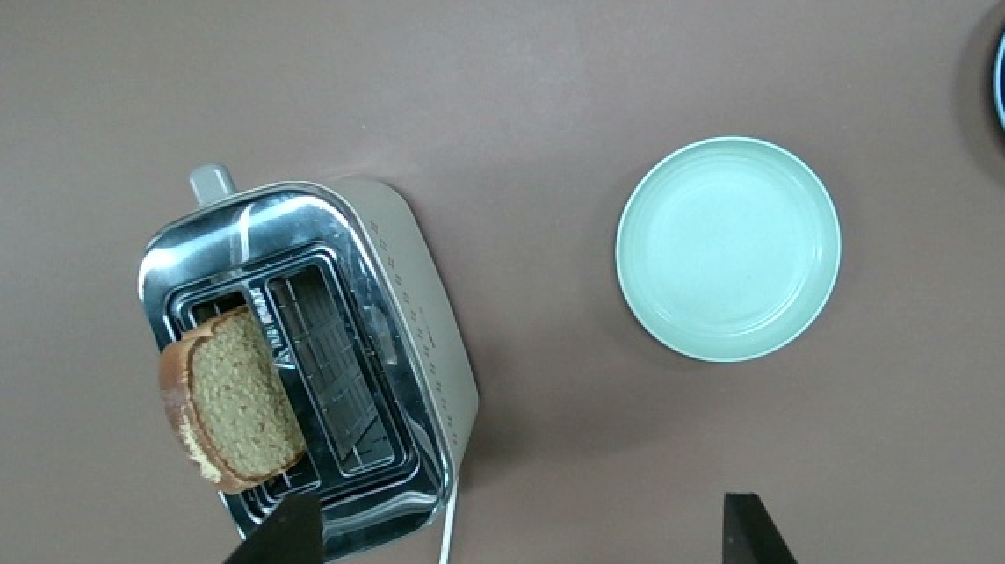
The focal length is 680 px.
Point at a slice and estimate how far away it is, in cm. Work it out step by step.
Position in the image: (229, 408)
Endpoints: (196, 328), (258, 483)
Size in pixels = √((258 - 196)² + (483 - 328)²) = 167 px
Physical size ≈ 10.2 cm
Distance from the camera = focal length · physical size / size in pixels = 680 · 10.2 / 167 = 41.5 cm
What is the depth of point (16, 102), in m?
0.586
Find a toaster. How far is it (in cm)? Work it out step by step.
Position in the image: (329, 264)
Endpoints: (250, 189), (390, 540)
Size in pixels = √((390 - 250)² + (540 - 189)²) = 378 px
Physical size ≈ 24.6 cm
Distance from the camera = focal length · physical size / size in pixels = 680 · 24.6 / 378 = 44.3 cm
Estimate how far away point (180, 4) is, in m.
0.580
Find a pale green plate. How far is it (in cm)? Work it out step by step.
Position in the image: (728, 234)
Endpoints: (729, 137), (729, 361)
Size in pixels = 361 - 137 = 224 px
Physical size ≈ 19.8 cm
Distance from the camera = focal length · physical size / size in pixels = 680 · 19.8 / 224 = 60.1 cm
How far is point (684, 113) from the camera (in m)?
0.602
